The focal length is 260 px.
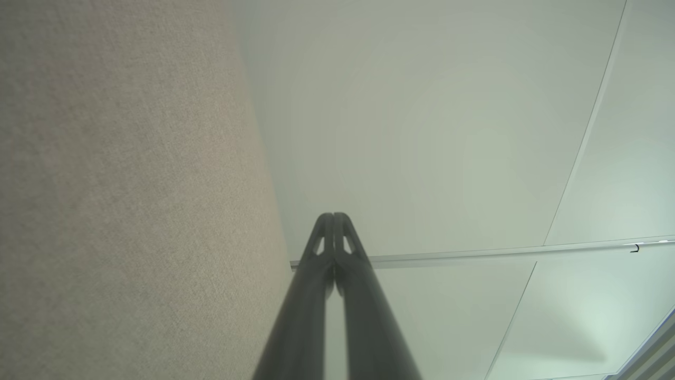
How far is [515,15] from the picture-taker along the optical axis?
0.441 meters
